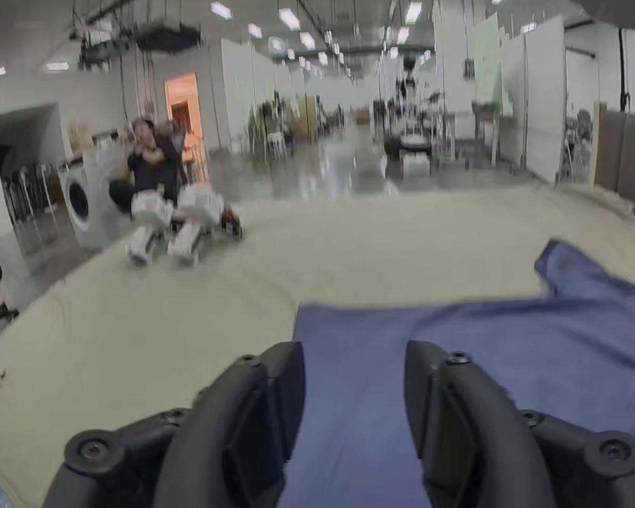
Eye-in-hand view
Input: Please tell me the depth of the spot at pixel x=151, y=46 as seen from the camera.
Output: ~4.81 m
Input: what is distance of the spot at pixel x=192, y=31 to the camera
Output: ~5.02 m
Input: The spot at pixel x=283, y=179 is how far from the camera?
Output: ~3.85 m
Input: What's the camera's distance to the spot at pixel x=270, y=142?
Output: ~5.33 m
Input: Which one is farther, camera-wise: the spot at pixel x=500, y=138 or the spot at pixel x=169, y=126?
Output: the spot at pixel x=500, y=138
Input: What's the z-distance of the spot at pixel x=330, y=56 from the camera?
Output: ~5.90 m
Input: How far apart are the spot at pixel x=283, y=179 and the spot at pixel x=192, y=31 in real space, point to point?
Output: ~5.07 m
Input: Quick check: how far is the spot at pixel x=500, y=138 from the spot at pixel x=151, y=46?
Output: ~7.65 m
